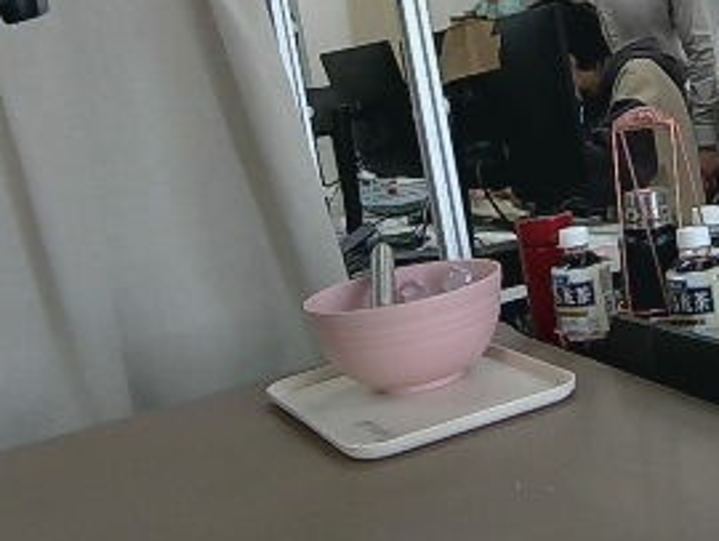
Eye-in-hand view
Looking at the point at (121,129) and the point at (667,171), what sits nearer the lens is the point at (667,171).
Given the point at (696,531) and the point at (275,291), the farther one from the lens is the point at (275,291).
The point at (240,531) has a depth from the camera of 0.94 meters.
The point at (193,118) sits 1.93 meters from the camera.
